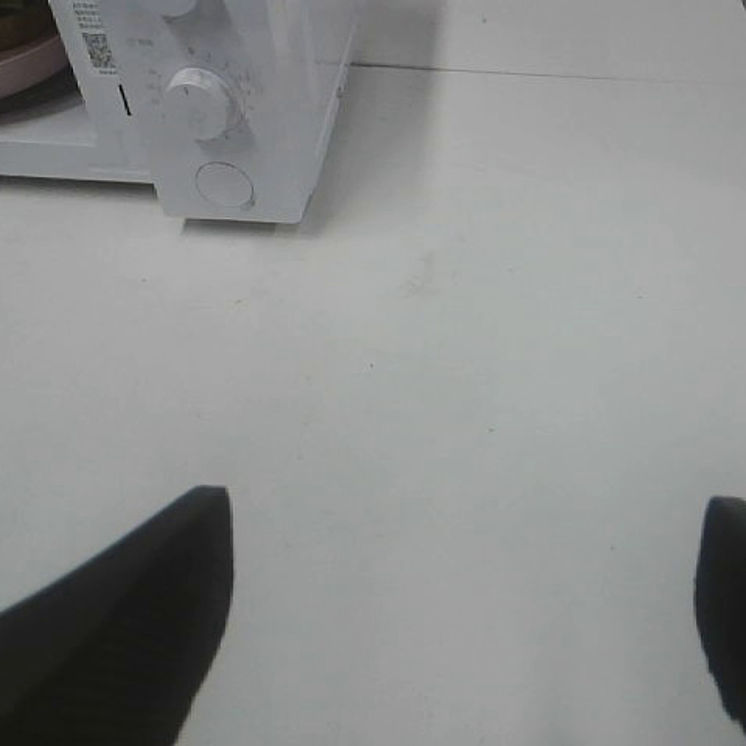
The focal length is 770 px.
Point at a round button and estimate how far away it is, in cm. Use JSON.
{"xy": [223, 185], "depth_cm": 49.9}
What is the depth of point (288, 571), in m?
0.37
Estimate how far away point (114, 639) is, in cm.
8.0
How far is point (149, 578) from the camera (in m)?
0.09
